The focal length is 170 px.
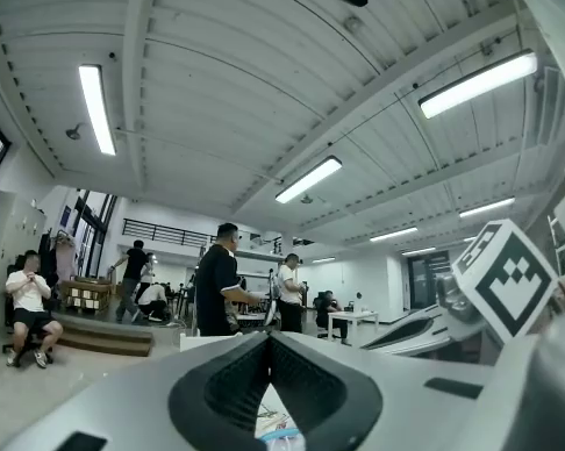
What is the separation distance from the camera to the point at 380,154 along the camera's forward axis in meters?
2.204

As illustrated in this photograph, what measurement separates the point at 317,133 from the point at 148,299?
3905mm

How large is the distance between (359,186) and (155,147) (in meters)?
3.226

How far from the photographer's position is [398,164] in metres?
2.341

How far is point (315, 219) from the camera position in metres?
4.353

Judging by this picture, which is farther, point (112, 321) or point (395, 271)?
point (395, 271)

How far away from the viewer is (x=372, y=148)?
2119mm

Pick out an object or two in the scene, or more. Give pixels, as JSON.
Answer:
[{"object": "teal strip", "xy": [283, 432]}]

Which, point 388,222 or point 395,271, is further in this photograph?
point 395,271

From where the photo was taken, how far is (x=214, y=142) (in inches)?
81.25

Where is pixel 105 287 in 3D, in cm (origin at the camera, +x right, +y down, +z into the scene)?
(-363.2, 119.8, 242.4)

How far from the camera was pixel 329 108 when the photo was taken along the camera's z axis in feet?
5.439

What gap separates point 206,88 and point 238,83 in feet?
1.049

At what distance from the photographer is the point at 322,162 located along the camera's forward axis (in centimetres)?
197.6

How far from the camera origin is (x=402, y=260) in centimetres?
510.4

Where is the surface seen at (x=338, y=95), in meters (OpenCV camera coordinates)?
(0.563, -1.266, 1.512)

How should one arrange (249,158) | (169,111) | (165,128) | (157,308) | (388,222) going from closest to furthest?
(169,111), (165,128), (249,158), (157,308), (388,222)

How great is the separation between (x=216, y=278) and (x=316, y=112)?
1.846 m
